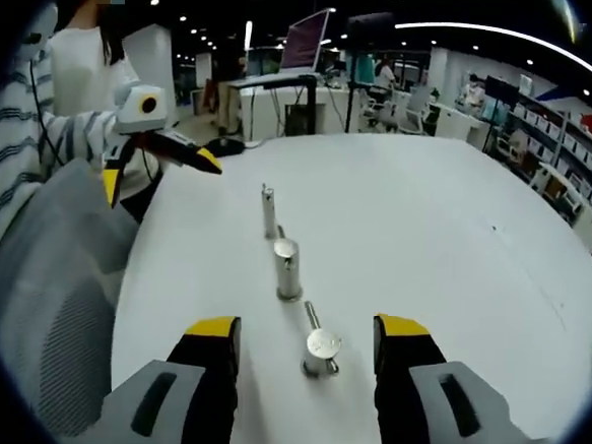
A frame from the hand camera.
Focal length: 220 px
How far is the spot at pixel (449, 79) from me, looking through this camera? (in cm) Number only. 349.7
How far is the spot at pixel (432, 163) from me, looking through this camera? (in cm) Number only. 47.3
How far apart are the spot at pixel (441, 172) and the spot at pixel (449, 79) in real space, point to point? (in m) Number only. 5.822
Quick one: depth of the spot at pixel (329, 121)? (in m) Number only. 1.982
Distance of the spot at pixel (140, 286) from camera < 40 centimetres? Yes
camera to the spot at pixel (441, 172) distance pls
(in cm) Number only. 43.3
